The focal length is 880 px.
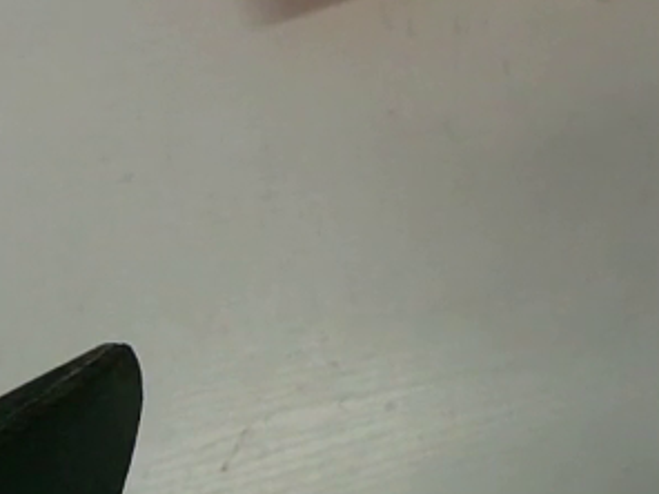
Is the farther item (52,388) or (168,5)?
(168,5)

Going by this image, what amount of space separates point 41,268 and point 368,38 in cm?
18.7

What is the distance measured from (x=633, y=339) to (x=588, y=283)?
0.096 feet

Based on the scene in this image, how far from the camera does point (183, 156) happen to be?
418mm

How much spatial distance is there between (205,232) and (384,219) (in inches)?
3.24

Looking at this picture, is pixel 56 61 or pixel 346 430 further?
pixel 56 61

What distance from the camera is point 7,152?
1.441 feet

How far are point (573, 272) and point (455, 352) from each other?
60 millimetres

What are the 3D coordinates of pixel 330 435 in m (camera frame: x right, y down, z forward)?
(0.001, 0.079, 0.371)

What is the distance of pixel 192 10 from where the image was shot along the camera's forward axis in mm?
436

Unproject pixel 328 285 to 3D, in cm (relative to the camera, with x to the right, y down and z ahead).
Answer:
(0.0, 1.7, 38.7)

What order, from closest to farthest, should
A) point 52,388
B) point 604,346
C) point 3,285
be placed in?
1. point 52,388
2. point 604,346
3. point 3,285

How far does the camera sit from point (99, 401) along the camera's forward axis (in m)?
0.135

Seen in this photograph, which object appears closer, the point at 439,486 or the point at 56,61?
the point at 439,486

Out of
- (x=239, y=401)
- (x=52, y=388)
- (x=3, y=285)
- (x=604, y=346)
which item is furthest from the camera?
(x=3, y=285)

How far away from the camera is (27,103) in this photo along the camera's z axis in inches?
17.46

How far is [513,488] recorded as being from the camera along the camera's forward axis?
0.350 meters

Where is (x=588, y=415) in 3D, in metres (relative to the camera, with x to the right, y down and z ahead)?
(0.106, 0.068, 0.350)

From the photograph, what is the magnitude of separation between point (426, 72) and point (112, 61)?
0.511ft

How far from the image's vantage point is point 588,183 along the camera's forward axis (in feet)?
1.221

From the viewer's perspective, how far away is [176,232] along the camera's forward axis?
0.409m

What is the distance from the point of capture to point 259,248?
15.69 inches

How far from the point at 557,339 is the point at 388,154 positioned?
0.365 feet
